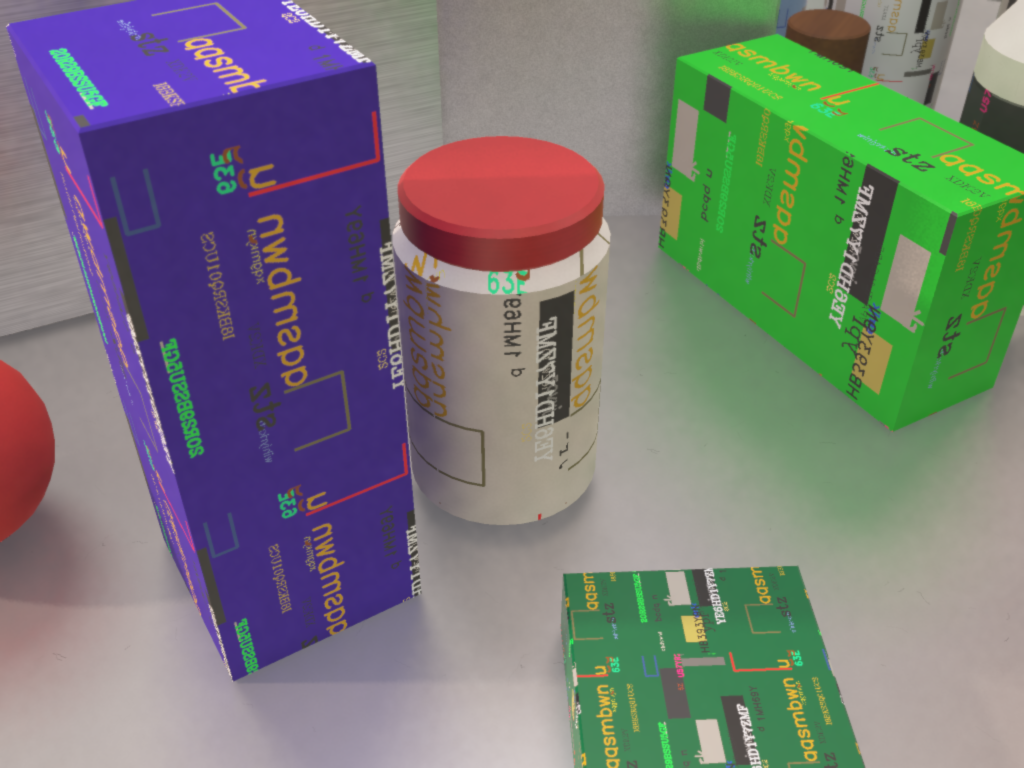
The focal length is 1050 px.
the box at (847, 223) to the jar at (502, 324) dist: 0.169 m.
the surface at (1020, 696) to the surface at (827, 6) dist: 0.408 m.
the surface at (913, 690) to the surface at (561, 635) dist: 0.114 m.
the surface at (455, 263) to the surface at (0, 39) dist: 0.228 m.
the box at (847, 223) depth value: 0.417 m.
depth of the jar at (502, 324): 0.328 m.
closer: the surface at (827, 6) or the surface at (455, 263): The surface at (455, 263).
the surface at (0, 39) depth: 0.412 m.
